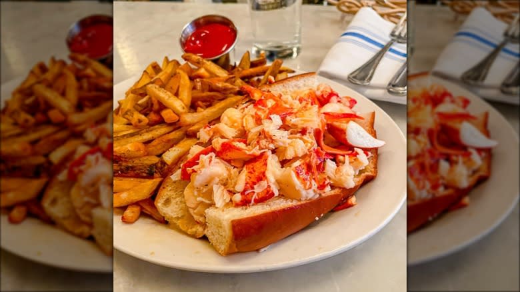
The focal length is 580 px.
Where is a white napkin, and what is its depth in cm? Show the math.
Location: (363, 50)
Edge pixels: (357, 11), (375, 99)
Size in pixels = √((375 − 357)² + (99 − 11)²) = 90 px
True size ≈ 10.1 cm
Distance from the camera = focal length × true size ÷ size in pixels = 580 × 10.1 ÷ 90 = 65.1 cm
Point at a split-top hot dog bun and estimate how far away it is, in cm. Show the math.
Location: (263, 213)
Edge pixels: (185, 231), (375, 135)
Size in pixels = √((375 − 185)² + (231 − 135)²) = 213 px
True size ≈ 15.9 cm
Distance from the camera = focal length × true size ÷ size in pixels = 580 × 15.9 ÷ 213 = 43.3 cm
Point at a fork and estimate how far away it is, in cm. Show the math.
Location: (375, 60)
Edge pixels: (355, 83), (405, 12)
Size in pixels = √((405 − 355)² + (83 − 12)²) = 87 px
True size ≈ 9.6 cm
Distance from the camera = focal length × true size ÷ size in pixels = 580 × 9.6 ÷ 87 = 64.0 cm
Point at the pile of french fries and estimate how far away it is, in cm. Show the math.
Location: (173, 120)
Edge pixels: (113, 204), (247, 52)
Size in pixels = √((247 − 113)² + (204 − 52)²) = 203 px
True size ≈ 18.9 cm
Distance from the camera = focal length × true size ÷ size in pixels = 580 × 18.9 ÷ 203 = 54.0 cm
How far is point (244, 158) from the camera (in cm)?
45.4
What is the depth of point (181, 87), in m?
0.57
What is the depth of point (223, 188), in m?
0.44
